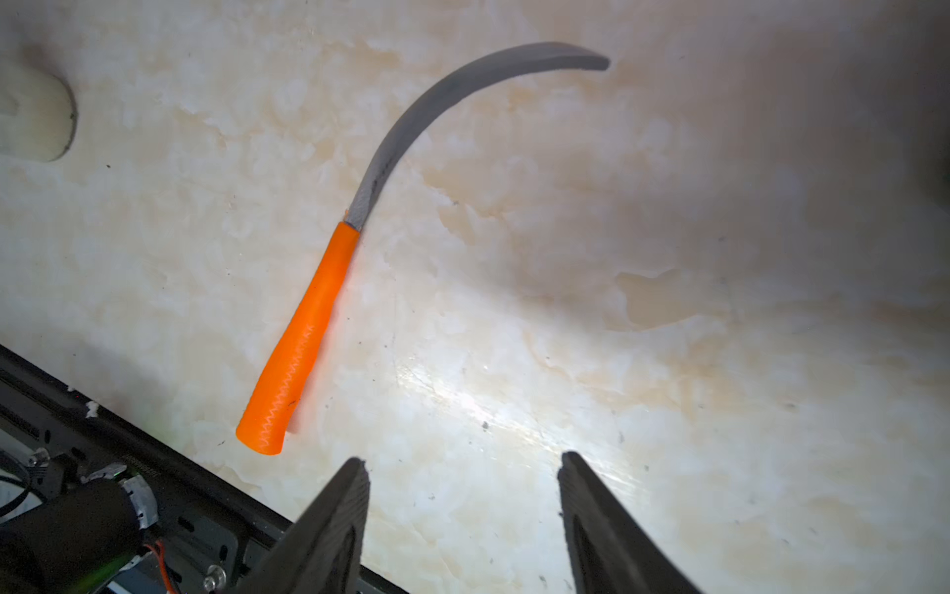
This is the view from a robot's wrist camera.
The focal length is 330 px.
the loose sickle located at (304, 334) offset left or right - Left: 0.10 m
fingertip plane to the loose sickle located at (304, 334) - 0.11 m
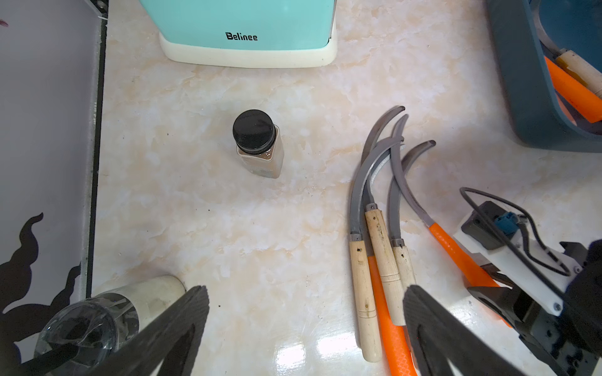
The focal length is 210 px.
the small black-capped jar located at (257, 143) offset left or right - Left: 0.05 m
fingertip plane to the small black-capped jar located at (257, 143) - 0.14 m
